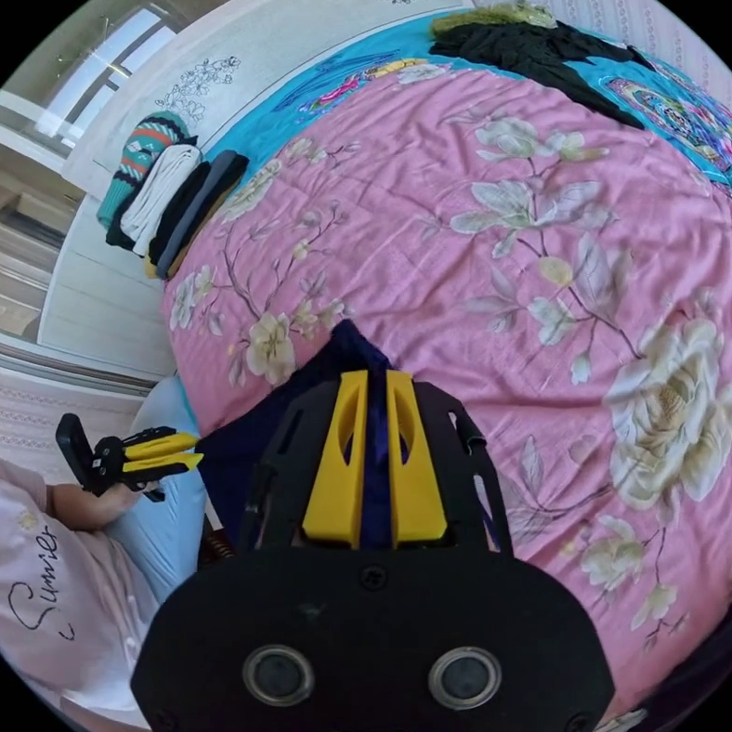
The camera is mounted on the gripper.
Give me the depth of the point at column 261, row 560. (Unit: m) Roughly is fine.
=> 0.04 m.
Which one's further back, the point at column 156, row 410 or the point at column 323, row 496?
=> The point at column 156, row 410.
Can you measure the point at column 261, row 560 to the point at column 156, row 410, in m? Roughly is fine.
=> 0.55 m.
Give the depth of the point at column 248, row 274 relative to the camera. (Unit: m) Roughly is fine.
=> 0.34 m.
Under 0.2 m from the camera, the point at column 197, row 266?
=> No.
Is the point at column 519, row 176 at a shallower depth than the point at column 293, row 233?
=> Yes.
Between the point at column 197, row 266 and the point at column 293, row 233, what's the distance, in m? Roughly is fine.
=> 0.25 m.
